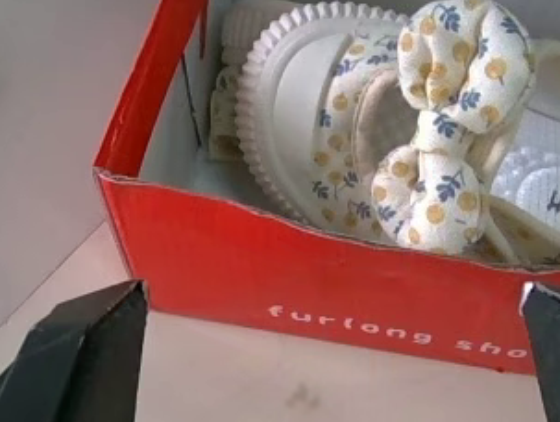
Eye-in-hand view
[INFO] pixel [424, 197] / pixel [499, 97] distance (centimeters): 3.2
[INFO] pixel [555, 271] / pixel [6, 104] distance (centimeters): 23.6
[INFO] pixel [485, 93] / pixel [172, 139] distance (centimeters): 10.3
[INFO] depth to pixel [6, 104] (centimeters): 31.7
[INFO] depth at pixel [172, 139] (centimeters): 24.2
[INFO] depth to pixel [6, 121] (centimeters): 31.1
